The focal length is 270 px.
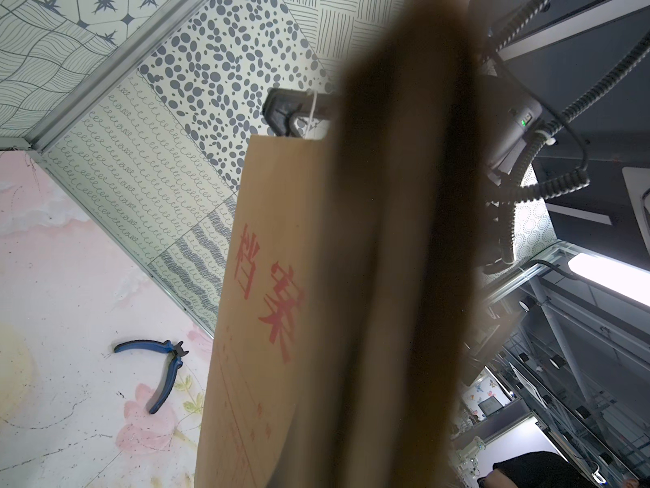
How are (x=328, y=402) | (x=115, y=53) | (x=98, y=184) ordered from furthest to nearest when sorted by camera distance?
(x=98, y=184) → (x=115, y=53) → (x=328, y=402)

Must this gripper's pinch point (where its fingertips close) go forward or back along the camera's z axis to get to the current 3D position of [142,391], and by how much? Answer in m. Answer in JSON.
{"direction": "forward", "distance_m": 0.373}

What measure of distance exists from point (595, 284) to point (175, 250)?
1.05 metres

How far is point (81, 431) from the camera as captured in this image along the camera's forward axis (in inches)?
14.40

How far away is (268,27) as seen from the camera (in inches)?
23.12

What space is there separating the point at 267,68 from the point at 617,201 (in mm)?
2851

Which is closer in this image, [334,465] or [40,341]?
[334,465]

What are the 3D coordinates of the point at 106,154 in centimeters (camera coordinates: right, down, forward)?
(-51.4, -19.8, 62.8)

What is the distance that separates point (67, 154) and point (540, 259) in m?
1.28

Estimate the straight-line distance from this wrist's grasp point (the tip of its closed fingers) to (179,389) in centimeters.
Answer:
56.4

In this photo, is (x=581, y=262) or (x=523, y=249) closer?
(x=581, y=262)

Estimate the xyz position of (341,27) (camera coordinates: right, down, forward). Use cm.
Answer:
(3.6, -45.2, 60.0)

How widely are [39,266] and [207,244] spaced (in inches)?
12.64

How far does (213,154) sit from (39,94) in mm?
318

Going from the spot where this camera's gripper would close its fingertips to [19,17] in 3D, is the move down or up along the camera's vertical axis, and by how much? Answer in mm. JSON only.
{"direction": "up", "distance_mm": 343}

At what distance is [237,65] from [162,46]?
0.16 m

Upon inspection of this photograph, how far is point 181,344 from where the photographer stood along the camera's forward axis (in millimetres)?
592

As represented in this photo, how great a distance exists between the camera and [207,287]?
2.464 ft

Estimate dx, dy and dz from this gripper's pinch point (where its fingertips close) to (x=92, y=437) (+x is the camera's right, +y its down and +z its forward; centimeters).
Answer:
(-31.5, 19.9, 27.6)

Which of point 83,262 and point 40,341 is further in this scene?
point 83,262

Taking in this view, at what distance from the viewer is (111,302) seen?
1.678ft

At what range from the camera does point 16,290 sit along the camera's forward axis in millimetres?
388

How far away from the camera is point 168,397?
0.50m

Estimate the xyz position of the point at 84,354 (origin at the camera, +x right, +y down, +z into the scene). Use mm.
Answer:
(-374, 160, 421)

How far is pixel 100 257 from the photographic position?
54.9 centimetres

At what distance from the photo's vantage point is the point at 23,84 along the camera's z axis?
0.46 meters

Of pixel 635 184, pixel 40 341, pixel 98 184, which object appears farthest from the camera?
pixel 635 184
